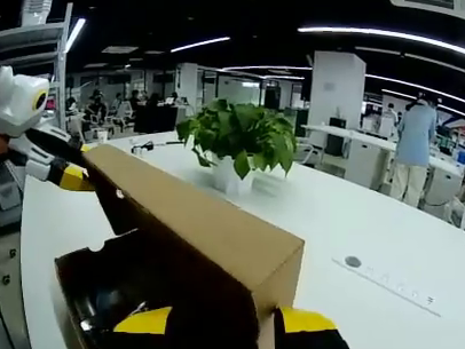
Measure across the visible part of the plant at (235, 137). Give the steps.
True size ≈ 35.2 cm
Endpoints: (181, 123), (293, 154)
Size in pixels = √((293 − 181)² + (154 − 123)²) = 116 px
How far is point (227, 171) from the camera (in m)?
0.739
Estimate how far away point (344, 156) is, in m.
4.371
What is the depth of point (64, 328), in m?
0.275
